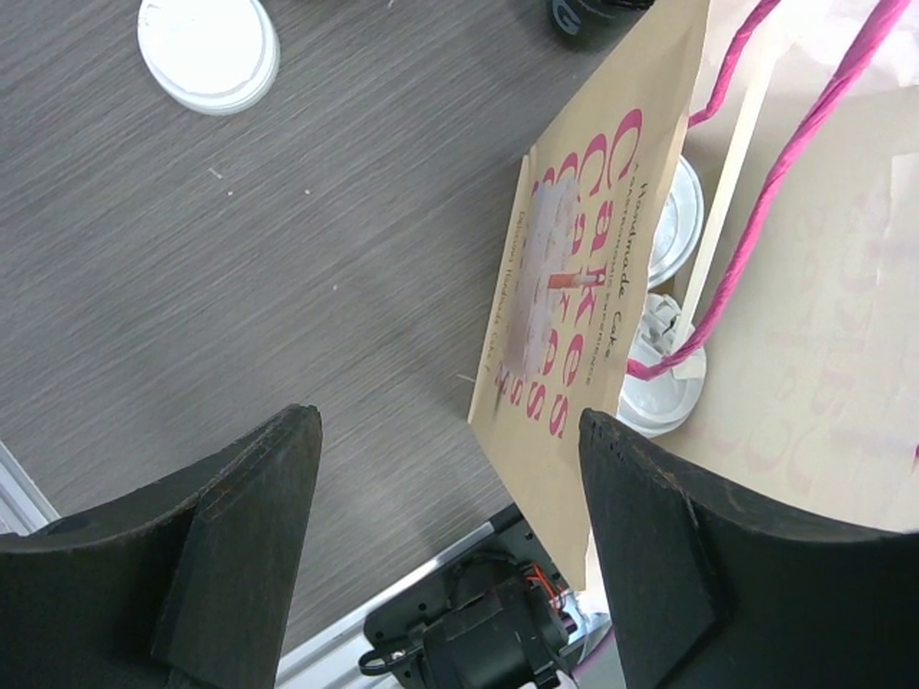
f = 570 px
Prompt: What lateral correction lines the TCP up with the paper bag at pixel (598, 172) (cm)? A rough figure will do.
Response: 6 cm right, approximately.

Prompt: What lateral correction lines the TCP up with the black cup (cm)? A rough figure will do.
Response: 9 cm right, approximately.

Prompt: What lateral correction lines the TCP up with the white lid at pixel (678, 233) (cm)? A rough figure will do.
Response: 12 cm right, approximately.

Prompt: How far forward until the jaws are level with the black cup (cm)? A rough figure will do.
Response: The black cup: 32 cm.

